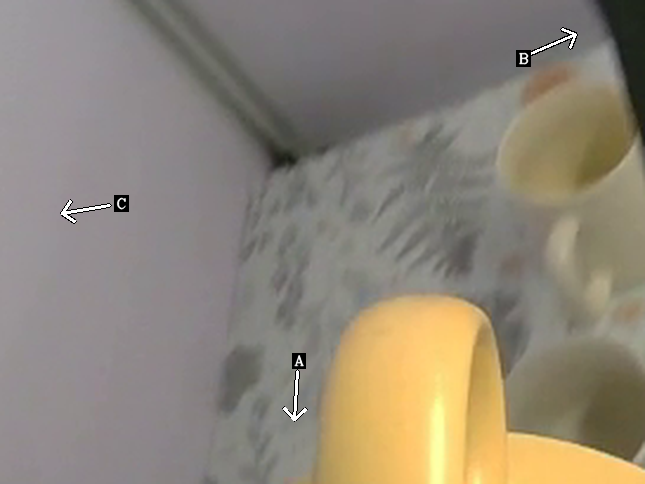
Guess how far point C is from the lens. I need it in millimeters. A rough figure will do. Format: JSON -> {"result_mm": 665}
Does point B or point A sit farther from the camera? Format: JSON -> {"result": "point B"}
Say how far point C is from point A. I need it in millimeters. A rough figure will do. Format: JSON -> {"result_mm": 205}
